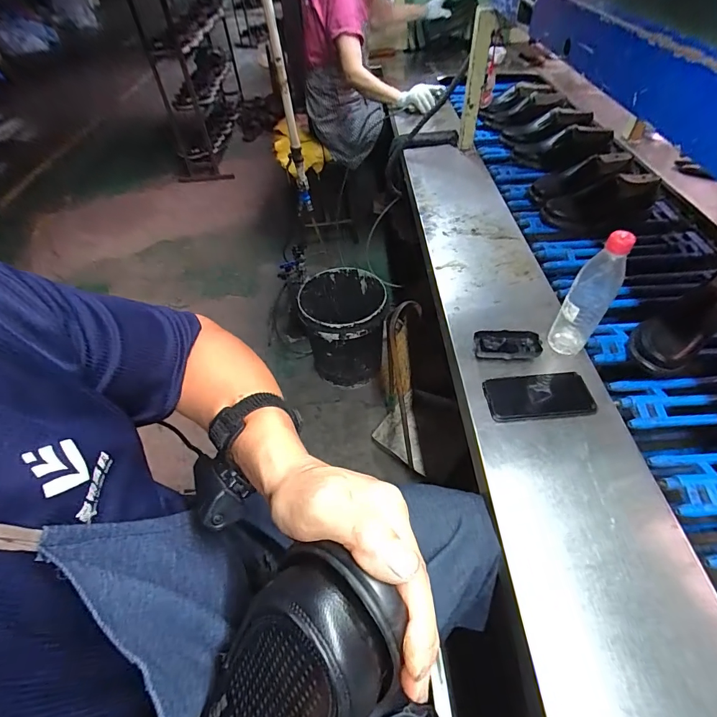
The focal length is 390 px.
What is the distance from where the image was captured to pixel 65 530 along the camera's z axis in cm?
20.6

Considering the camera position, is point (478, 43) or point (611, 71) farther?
point (478, 43)

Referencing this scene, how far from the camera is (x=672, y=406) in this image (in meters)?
0.667

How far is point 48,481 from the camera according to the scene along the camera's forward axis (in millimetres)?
204

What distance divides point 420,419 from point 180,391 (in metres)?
1.169

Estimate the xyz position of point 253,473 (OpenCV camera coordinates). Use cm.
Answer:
(-7.6, 8.3, 28.5)

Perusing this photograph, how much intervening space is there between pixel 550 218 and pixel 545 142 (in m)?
0.393

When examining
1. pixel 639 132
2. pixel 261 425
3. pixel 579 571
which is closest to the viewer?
pixel 261 425

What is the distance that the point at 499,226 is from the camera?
0.977m

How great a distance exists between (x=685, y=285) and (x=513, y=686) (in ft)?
2.727

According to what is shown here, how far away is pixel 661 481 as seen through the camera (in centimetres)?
58.6

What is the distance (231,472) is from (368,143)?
5.976ft

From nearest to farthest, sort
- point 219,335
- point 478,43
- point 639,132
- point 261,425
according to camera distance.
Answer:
point 261,425 < point 219,335 < point 478,43 < point 639,132

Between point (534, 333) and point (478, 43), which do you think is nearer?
point (534, 333)

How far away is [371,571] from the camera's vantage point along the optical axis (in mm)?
192

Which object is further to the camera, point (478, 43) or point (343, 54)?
point (343, 54)

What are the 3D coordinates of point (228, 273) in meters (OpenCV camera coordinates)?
(-0.675, -0.440, 2.036)

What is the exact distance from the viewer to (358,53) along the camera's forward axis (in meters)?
1.585

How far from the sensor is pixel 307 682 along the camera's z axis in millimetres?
190

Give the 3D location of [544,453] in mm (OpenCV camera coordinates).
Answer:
(275, 141, 581)

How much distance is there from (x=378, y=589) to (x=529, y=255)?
86.8 cm

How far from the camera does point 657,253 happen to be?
939mm

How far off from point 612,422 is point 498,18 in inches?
41.57
